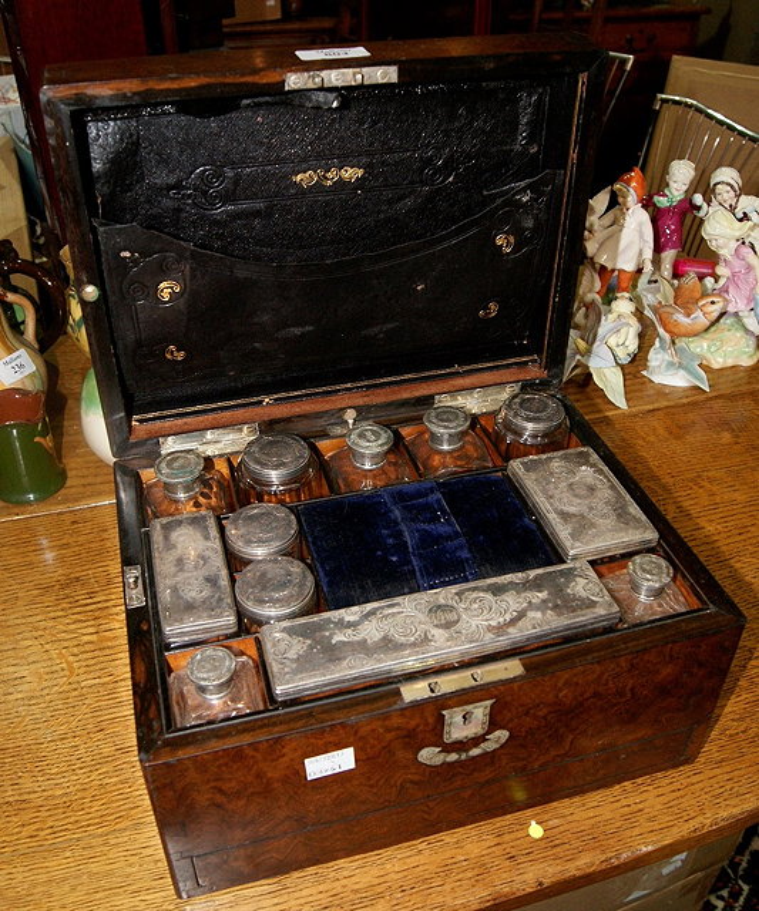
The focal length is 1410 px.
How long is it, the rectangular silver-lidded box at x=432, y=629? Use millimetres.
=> about 163 mm
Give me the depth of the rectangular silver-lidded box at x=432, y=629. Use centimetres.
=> about 66.2 cm
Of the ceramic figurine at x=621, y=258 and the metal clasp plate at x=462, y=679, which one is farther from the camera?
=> the ceramic figurine
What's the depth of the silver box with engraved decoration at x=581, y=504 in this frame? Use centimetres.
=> about 73.6 cm
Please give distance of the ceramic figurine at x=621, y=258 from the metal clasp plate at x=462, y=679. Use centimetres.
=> about 40.0 cm
